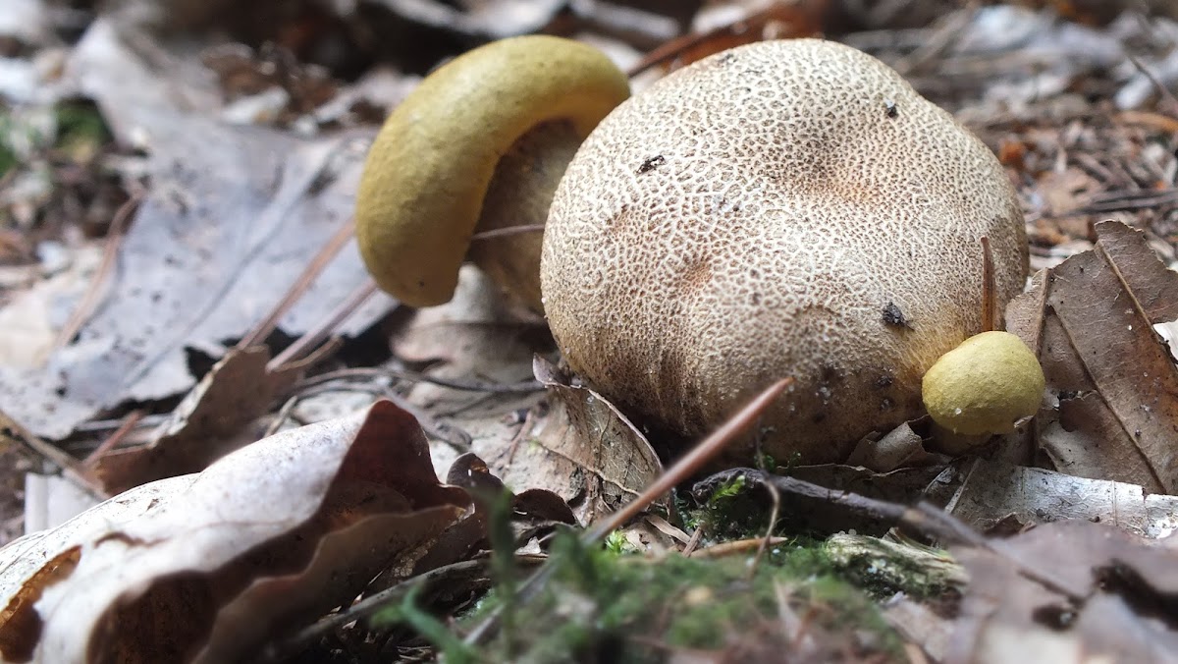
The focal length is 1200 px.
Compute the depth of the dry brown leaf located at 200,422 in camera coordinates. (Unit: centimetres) roughly 16.9cm
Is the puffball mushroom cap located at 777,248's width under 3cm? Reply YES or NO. NO
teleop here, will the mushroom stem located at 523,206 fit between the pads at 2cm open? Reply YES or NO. YES
